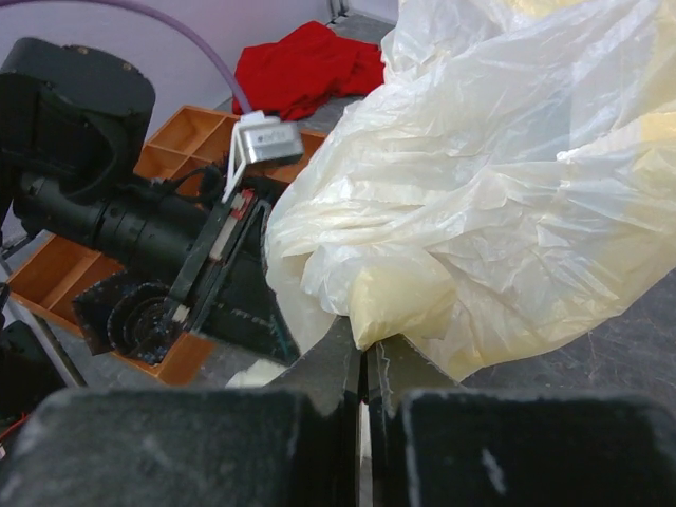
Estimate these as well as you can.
[request] How far from the point at (175,33) is the point at (432,281)? [cm] Round it. Reply in plain English.
[reply] The distance separating the point at (432,281) and the point at (175,33) is roughly 76 cm.
[request] From where this photo was taken, how far away is the point at (175,33)? [cm] Round it. Reply in plain English.
[reply] The estimated depth of the point at (175,33) from the camera is 73 cm.
[request] What's farther from the viewpoint: the point at (406,274) or the point at (262,132)? Reply in plain English.
[reply] Comparing the point at (262,132) and the point at (406,274), the more distant object is the point at (262,132).
[request] the point at (439,91) or the point at (279,171) nearer to camera
Reply in plain English.
[reply] Of the point at (439,91) and the point at (279,171), the camera is closer to the point at (439,91).
[request] Is the point at (530,226) further away from the camera than the point at (432,281)?
[reply] yep
[request] Between the point at (262,132) and the point at (279,171), what's the distance? [cm] Round it. Reply in plain English.
[reply] A straight line from the point at (262,132) to the point at (279,171) would be 30 cm long.
